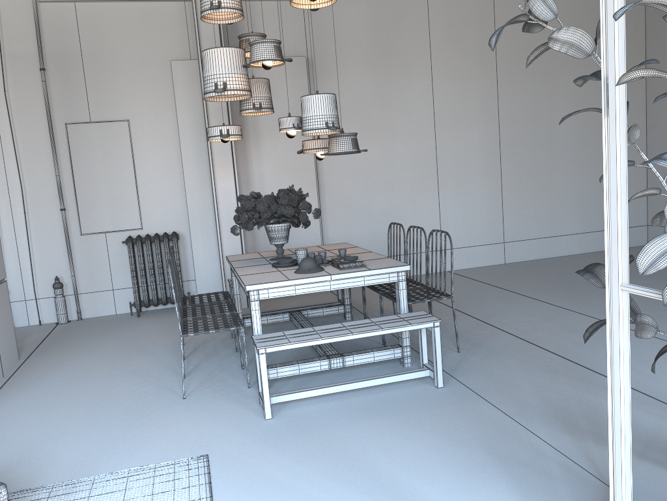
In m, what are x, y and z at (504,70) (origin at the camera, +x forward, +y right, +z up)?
(8.18, 2.42, 2.54)

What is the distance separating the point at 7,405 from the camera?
4.31 metres

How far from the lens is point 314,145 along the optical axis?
541 centimetres

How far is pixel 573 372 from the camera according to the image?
4.04 meters

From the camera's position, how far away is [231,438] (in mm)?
3454

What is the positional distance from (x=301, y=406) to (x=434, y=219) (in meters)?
4.83

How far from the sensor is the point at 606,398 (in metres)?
3.57

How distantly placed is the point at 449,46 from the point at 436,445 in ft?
20.4

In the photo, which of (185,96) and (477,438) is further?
(185,96)

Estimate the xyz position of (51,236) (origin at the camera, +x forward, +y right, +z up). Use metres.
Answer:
(6.91, -3.38, 0.17)

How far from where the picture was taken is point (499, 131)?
8263 mm

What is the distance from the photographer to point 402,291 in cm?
436

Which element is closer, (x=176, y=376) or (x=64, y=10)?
(x=176, y=376)

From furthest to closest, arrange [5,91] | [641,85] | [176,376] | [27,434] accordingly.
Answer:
[641,85] > [5,91] > [176,376] > [27,434]

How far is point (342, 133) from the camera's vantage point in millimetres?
4804

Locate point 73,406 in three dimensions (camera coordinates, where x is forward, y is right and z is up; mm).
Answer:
(4190, -1883, -1127)

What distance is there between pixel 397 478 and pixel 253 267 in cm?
243

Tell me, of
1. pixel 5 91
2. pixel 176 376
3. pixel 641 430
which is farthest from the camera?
pixel 5 91

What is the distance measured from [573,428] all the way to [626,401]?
176 cm

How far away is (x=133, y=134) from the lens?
7.03m

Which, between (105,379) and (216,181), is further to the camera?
(216,181)

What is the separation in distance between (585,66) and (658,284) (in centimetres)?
370

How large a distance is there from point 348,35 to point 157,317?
4318 millimetres
